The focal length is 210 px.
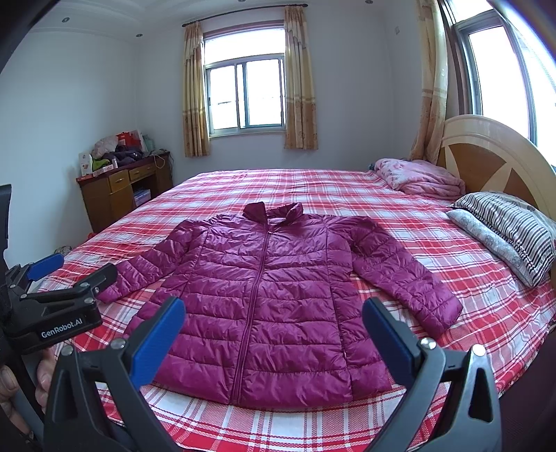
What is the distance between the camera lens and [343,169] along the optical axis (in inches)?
86.48

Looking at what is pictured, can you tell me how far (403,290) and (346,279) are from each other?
0.12 meters

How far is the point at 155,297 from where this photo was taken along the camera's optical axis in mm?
380

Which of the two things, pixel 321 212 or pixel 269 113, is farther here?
pixel 269 113

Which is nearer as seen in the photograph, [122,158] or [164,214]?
[164,214]

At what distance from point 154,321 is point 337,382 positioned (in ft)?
0.88

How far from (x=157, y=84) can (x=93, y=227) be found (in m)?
1.99

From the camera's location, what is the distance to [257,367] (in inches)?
10.63

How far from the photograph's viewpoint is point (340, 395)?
22.4 cm

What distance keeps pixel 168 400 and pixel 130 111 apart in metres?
3.18

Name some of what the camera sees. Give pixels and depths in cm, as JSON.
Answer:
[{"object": "magenta quilted puffer jacket", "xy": [268, 299], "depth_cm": 37.4}, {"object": "red plaid sheet", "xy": [313, 188], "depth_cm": 105.0}]

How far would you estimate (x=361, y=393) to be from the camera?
0.725ft

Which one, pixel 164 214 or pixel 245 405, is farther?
pixel 164 214

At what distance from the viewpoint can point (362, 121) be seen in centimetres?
191.7

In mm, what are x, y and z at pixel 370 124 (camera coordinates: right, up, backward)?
(1085, 1231, -1919)

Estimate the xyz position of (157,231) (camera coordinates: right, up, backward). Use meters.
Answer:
(-0.406, 0.024, -0.693)

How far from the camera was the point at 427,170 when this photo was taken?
0.98 meters

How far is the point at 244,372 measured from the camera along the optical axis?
26.3cm
